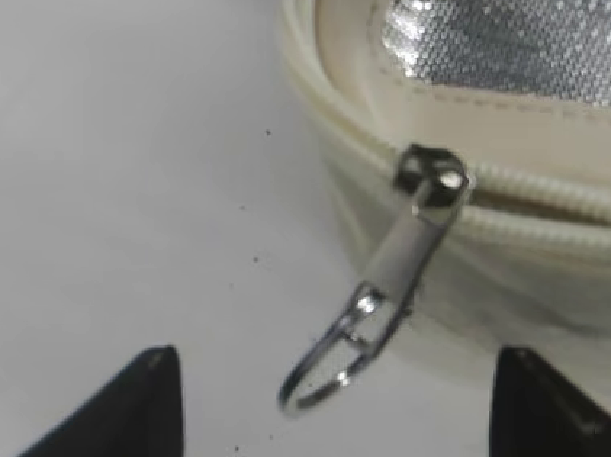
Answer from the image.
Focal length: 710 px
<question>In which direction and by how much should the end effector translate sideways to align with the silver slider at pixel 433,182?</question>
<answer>Right 1.4 cm</answer>
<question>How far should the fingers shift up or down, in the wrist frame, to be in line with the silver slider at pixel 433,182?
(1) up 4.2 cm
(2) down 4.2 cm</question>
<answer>(1)</answer>
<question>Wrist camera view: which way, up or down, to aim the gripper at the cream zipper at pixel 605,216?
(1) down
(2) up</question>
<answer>(2)</answer>
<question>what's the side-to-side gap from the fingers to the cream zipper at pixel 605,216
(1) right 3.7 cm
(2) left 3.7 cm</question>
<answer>(1)</answer>
